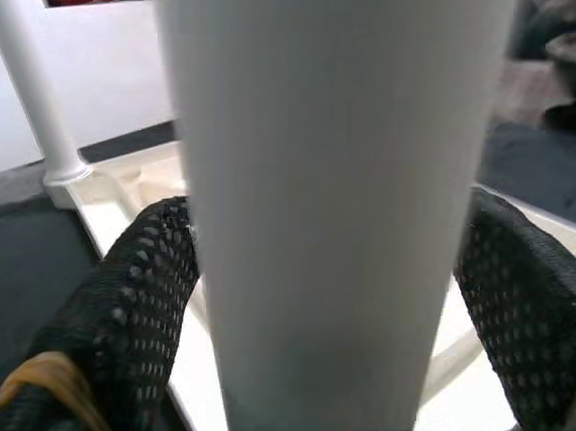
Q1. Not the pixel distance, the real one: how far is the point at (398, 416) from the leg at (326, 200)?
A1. 4.3 cm

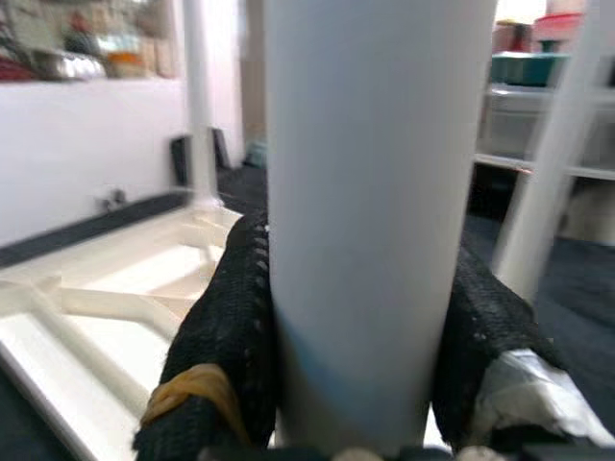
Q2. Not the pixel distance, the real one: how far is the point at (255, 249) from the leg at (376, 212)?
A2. 2.6 cm

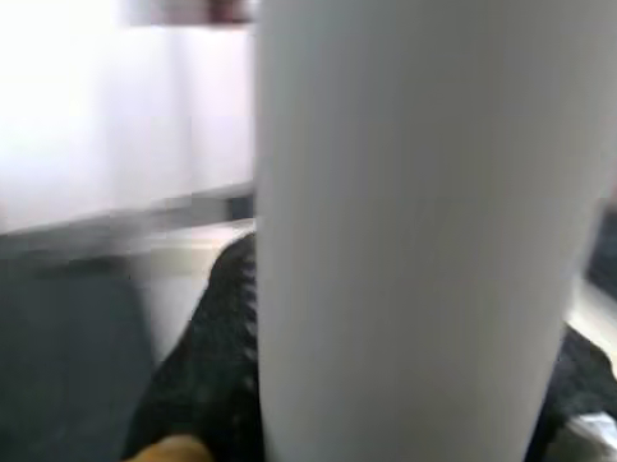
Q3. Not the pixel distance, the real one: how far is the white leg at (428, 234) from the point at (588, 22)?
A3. 2.5 cm

